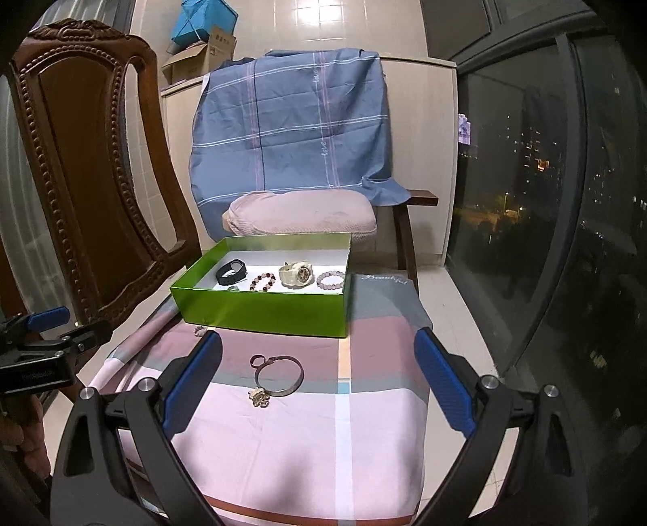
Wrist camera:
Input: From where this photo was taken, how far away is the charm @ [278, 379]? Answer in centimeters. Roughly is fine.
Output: 27 cm.
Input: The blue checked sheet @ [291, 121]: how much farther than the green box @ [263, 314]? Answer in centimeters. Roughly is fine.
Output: 68 cm.
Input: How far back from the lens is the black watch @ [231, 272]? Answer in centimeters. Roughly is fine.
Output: 51 cm.
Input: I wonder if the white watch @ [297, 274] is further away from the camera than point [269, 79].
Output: No.
